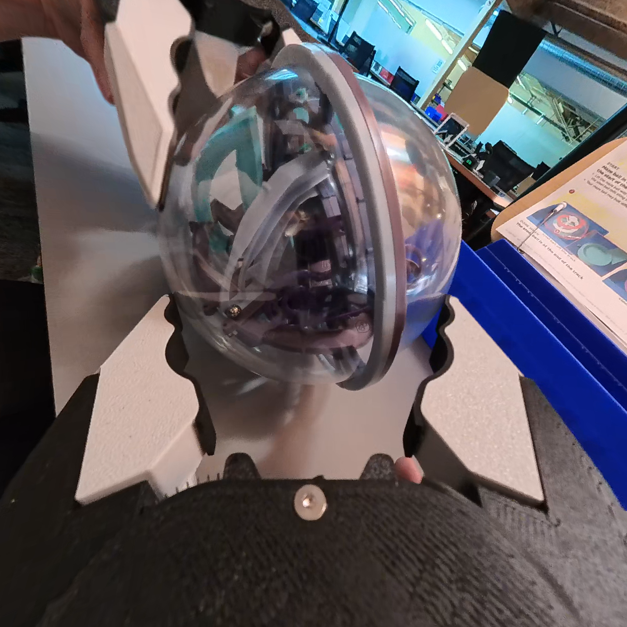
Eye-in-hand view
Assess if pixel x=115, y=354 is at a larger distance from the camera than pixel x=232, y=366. No
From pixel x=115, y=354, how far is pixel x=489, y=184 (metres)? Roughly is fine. 1.98
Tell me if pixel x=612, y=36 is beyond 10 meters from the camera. No
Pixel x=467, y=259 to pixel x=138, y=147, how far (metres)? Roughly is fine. 0.27
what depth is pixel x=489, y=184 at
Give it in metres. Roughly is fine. 1.58
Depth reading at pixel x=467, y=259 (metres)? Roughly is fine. 0.27
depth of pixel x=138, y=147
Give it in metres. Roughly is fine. 0.10
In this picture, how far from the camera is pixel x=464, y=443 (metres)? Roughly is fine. 0.06
